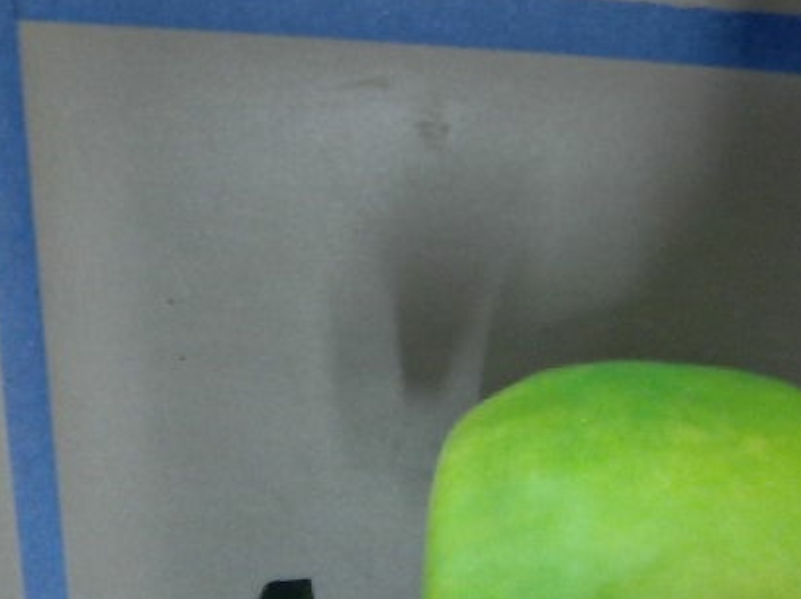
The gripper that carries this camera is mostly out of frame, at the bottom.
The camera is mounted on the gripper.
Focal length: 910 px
How close are the fingertips to the apple located at (657, 547), distance-wise? Use a full sentence.
From the fingertips, the distance to the apple located at (657, 547) comes to 0.044 meters.
